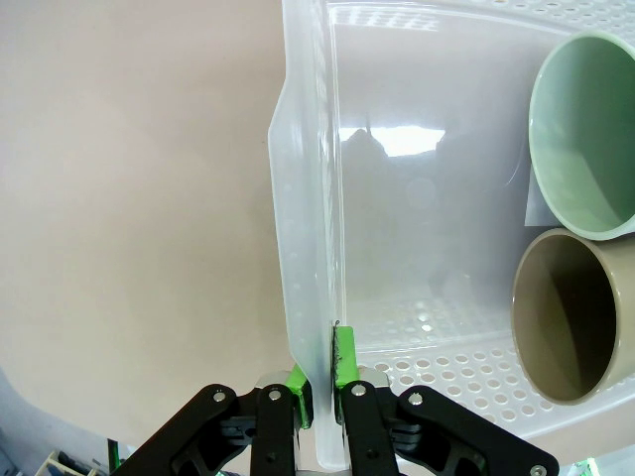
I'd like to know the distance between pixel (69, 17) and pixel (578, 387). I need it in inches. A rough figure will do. ~16 in
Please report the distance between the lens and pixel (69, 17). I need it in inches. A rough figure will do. ~7 in
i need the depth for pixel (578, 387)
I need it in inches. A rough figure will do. ~6 in
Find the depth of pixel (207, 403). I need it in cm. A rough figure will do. ~10 cm
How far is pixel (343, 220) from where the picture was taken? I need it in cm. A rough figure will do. ~21 cm
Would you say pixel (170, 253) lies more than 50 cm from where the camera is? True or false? false
